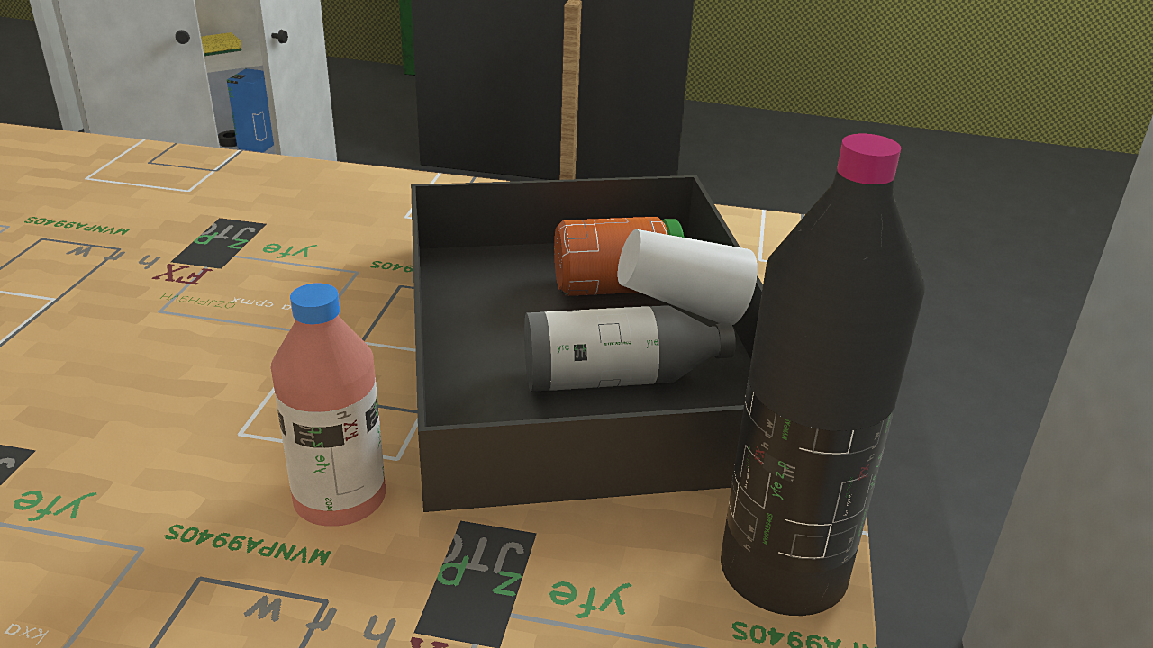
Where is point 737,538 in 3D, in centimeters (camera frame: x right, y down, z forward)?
(10.5, 14.0, 64.8)

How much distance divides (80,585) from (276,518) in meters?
0.129

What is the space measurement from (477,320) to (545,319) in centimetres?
13.4

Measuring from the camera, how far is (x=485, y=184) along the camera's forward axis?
1.017 metres

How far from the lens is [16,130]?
1.282m

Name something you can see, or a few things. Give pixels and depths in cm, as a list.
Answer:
- cup (690, 274): 82.8 cm

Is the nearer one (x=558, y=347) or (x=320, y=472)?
(x=320, y=472)

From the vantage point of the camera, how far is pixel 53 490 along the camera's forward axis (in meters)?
0.726

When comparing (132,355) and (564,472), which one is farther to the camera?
(132,355)

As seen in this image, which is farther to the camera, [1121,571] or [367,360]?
[1121,571]

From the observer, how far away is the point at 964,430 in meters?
1.896

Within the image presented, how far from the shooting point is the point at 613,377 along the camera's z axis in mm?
820

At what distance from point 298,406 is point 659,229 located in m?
0.422

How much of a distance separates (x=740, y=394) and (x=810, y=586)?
23.8 cm

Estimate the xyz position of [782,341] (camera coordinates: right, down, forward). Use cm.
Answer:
(11.5, 1.0, 55.5)

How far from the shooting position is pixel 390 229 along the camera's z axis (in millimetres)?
1088

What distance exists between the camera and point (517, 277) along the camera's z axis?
1.002m

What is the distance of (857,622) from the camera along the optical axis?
2.122 ft
